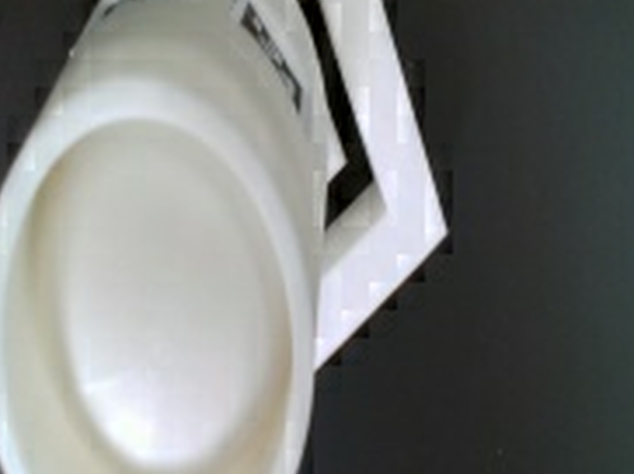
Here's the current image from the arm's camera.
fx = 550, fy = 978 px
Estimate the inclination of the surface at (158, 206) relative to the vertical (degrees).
86
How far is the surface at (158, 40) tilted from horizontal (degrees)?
77
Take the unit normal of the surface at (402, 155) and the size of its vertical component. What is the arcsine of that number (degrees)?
88
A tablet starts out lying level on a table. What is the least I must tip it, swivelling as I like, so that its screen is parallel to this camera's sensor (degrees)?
18
